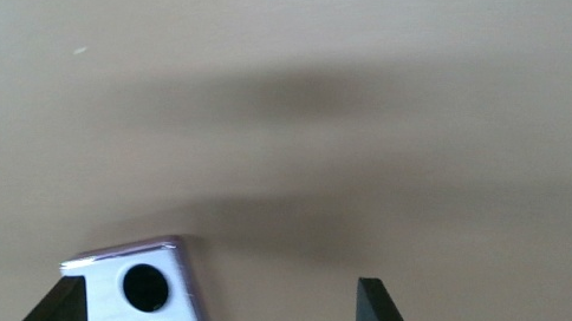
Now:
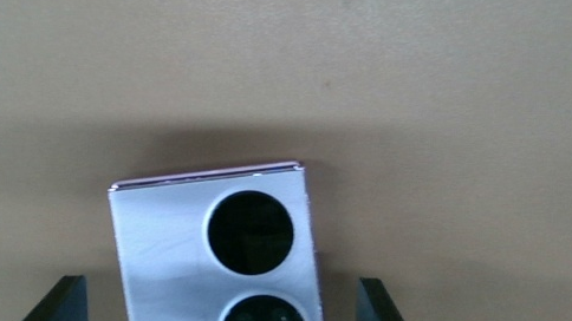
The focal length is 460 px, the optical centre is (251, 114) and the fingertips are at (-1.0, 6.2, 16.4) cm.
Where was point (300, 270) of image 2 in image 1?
[180, 308]
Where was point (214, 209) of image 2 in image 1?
[123, 275]
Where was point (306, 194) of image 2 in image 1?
[175, 262]
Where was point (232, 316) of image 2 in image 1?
out of view
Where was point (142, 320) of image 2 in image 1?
out of view
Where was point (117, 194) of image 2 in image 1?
[64, 269]
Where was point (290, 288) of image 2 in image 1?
[175, 319]
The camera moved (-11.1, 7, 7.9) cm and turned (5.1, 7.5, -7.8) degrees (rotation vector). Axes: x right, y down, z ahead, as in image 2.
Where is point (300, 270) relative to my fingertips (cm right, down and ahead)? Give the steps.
Same point in image 1: (180, 308)
Lens distortion: small
Corrected for the turn = (180, 308) rotated by (-5.1, -7.5, 7.8) degrees = (81, 349)
Parallax in x = 81 − 300 = -219 px
Pixels from centre = 81 − 251 = -170 px
Depth = (focal length × move right − pixels from centre × move ahead) ÷ parallax = (460 × (-11.1) − (-170) × 7.9) ÷ (-219) = (-5106 − (-1343)) ÷ (-219) = -3763 ÷ (-219) = 17.2 cm
Right of the camera = (x − centre x) × depth ÷ focal length = (300 − 251) × 17.2 ÷ 460 = 1.8 cm
Down from the camera = (y − centre y) × depth ÷ focal length = (270 − 114) × 17.2 ÷ 460 = 5.8 cm
Offset = (right, down, depth) − fingertips = (1.8, 5.8, 17.2) − (-1.0, 6.2, 16.4) = (2.8, -0.4, 0.8) cm
Between the fingers? maybe
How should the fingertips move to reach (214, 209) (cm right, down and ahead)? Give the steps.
Same point in image 1: (123, 275)
Lens distortion: small
Corrected for the turn = (123, 275) rotated by (-5.1, -7.5, 7.8) degrees = (23, 307)
Parallax in x = 23 − 214 = -191 px
Pixels from centre = 23 − 251 = -228 px
Depth = (focal length × move right − pixels from centre × move ahead) ÷ parallax = (460 × (-11.1) − (-228) × 7.9) ÷ (-191) = (-5106 − (-1801.2)) ÷ (-191) = -3304.8 ÷ (-191) = 17.3 cm
Right of the camera = (x − centre x) × depth ÷ focal length = (214 − 251) × 17.3 ÷ 460 = -1.4 cm
Down from the camera = (y − centre y) × depth ÷ focal length = (209 − 114) × 17.3 ÷ 460 = 3.6 cm
Offset = (right, down, depth) − fingertips = (-1.4, 3.6, 17.3) − (-1.0, 6.2, 16.4) = (-0.4, -2.6, 0.9) cm
Between the fingers? no
